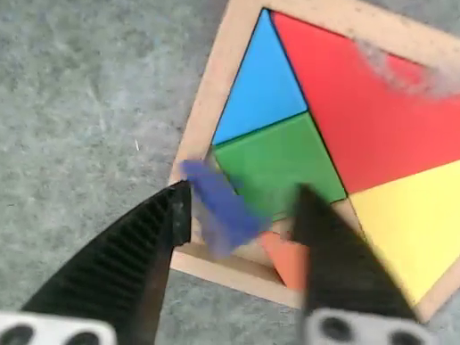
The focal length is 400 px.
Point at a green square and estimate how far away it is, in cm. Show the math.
Position in the image: (270, 160)
Opposite edges: (235, 188), (327, 154)
Apparent size = sqrt((327 - 235)^2 + (188 - 154)^2) = 98 px
Real size: about 3.4 cm
Distance = focal length * real size / apparent size = 400 * 3.4 / 98 = 13.9 cm
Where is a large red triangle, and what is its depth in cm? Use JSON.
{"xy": [385, 135], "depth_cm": 12.9}
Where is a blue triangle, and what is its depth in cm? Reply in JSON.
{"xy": [266, 95], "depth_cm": 12.9}
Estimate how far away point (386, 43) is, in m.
0.117
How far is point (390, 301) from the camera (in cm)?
8.2
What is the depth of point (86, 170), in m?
0.158
